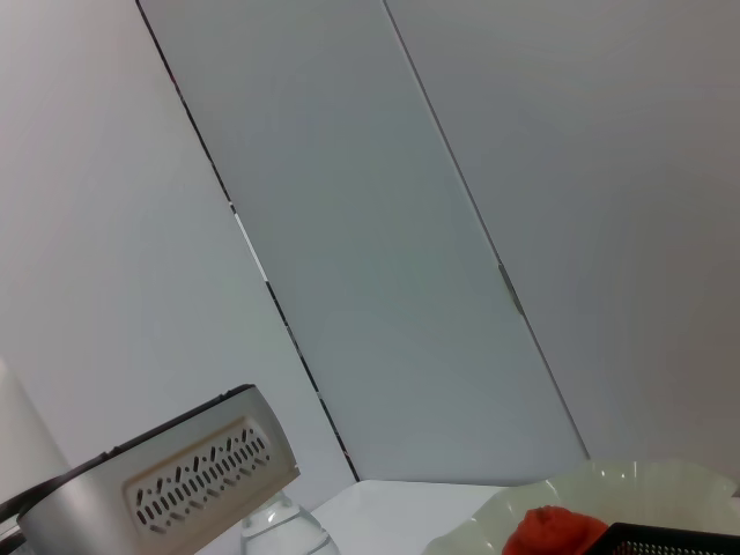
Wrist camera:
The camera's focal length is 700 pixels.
| the spot at pixel (78, 250) range from camera | 33 in |
| the spot at pixel (481, 446) depth value | 29 in |
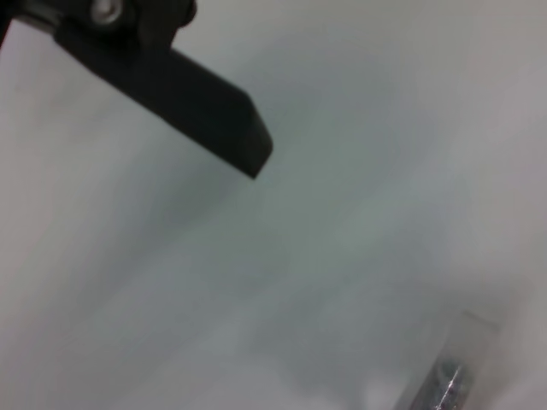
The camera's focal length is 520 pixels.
| the spot at pixel (407, 377) range from camera | 8 in |
| the spot at pixel (448, 20) depth value | 8 in |
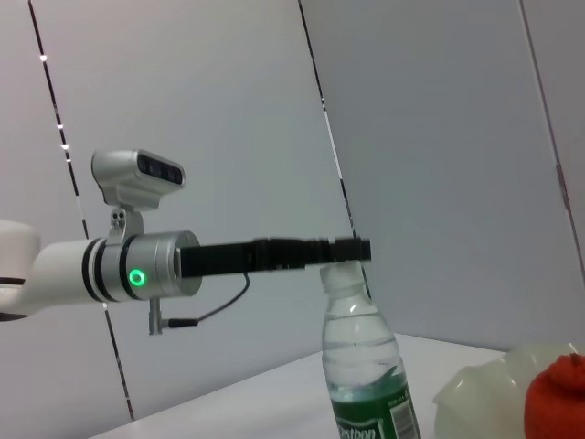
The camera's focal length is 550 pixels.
| the spot at pixel (389, 324) range from camera | 36 in |
| the spot at pixel (527, 343) depth value | 26 in |
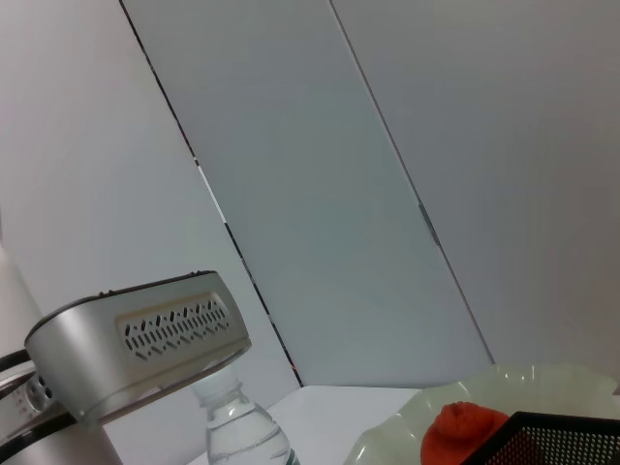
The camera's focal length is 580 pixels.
| the spot at pixel (308, 304) range from camera | 33 in |
| the spot at pixel (500, 410) depth value | 20 in |
